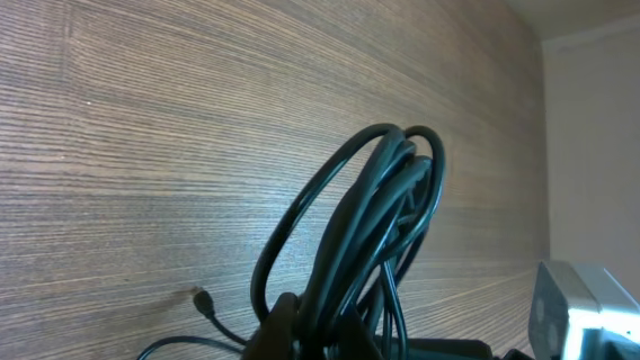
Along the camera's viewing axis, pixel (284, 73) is 11.7 inches out.
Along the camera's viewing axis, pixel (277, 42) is 11.6 inches out.
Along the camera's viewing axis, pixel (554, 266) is 6.5 inches out.
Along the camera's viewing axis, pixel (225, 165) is 10.1 inches out.
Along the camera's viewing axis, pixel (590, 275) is 6.0 inches out.
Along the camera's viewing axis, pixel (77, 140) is 7.6 inches out.
